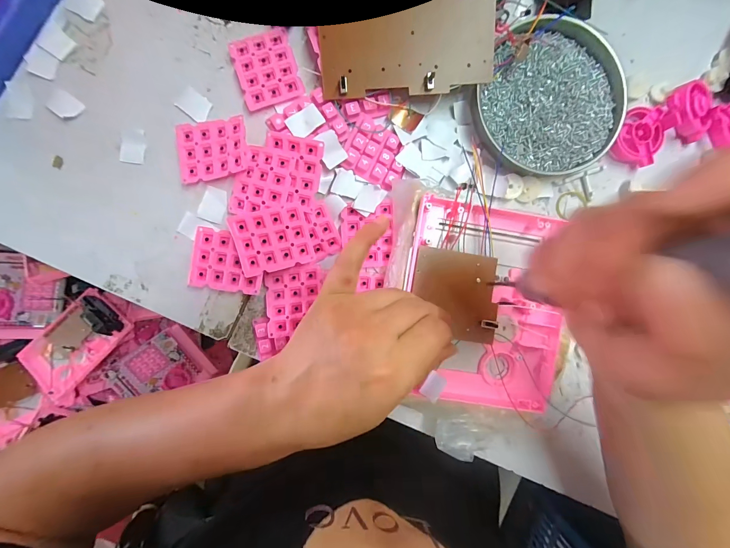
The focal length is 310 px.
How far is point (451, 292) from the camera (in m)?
0.252
